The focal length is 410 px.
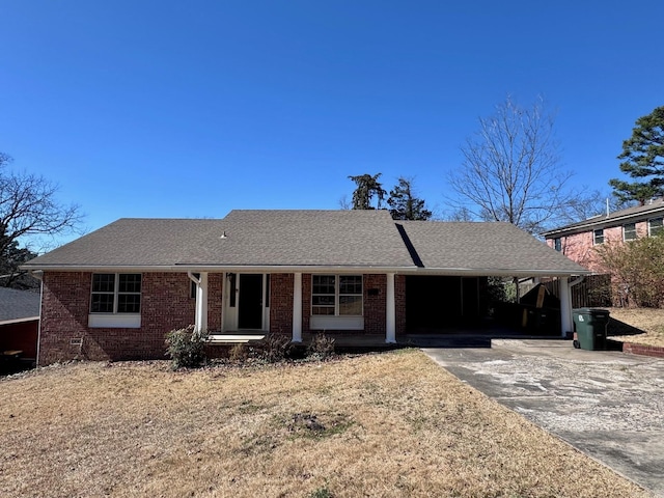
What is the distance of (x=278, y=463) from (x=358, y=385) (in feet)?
11.8

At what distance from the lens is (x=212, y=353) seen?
1157 cm

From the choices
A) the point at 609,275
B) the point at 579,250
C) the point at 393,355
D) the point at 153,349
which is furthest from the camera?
the point at 579,250

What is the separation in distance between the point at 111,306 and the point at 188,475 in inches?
408

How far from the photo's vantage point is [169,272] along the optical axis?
13117 mm

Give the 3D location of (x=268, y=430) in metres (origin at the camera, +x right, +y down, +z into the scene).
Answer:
(-0.89, 2.54, 5.71)

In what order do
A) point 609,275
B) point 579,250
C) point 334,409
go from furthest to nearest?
point 579,250
point 609,275
point 334,409

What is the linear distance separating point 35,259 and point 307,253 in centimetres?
871

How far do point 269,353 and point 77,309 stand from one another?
6.79 meters

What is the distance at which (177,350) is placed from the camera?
11.1 meters

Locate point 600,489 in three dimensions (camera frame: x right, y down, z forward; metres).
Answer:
(2.38, 2.14, 3.62)

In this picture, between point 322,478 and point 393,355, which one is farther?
point 393,355

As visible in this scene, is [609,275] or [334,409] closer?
[334,409]

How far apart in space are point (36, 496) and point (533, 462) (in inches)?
208

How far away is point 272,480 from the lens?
13.8 feet

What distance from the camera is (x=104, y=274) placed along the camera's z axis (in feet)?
43.9

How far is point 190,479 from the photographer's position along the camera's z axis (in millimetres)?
4395

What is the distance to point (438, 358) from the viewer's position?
995 centimetres

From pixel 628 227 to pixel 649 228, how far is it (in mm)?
1292

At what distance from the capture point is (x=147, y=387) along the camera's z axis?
30.4ft

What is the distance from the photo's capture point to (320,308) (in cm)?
1327

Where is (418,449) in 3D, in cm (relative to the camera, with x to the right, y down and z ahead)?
(99, 229, 466)
